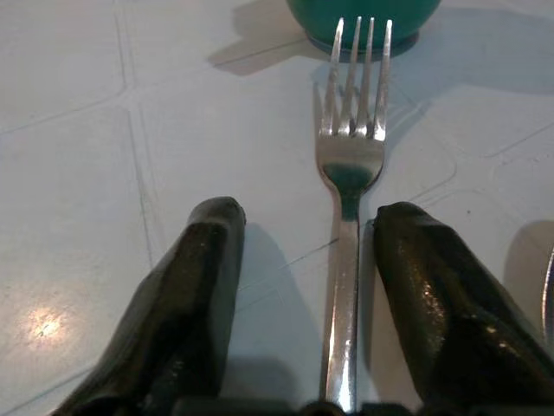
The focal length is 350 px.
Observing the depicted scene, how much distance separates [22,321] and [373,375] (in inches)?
3.62

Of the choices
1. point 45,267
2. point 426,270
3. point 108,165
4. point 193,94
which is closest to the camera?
point 426,270

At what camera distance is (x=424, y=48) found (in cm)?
17.0

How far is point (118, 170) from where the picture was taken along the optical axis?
0.12 meters

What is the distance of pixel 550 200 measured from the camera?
0.11 metres

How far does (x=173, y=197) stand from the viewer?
0.11 meters

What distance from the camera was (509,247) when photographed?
10.1 centimetres

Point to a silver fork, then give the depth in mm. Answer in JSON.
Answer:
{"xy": [351, 165], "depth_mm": 121}

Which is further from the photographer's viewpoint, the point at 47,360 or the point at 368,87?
the point at 368,87

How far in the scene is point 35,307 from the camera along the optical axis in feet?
0.31

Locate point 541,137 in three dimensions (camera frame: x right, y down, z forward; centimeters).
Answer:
(9.9, -2.4, 13.0)

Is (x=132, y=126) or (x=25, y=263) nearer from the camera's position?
(x=25, y=263)

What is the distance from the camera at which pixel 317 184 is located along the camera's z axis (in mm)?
117

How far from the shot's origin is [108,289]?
0.320ft

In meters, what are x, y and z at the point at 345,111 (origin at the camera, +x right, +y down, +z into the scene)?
(0.027, -0.035, 0.135)

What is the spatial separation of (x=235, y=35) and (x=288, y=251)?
131 millimetres

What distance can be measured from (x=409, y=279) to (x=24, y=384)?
0.306 feet

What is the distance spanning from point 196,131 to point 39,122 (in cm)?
6.5
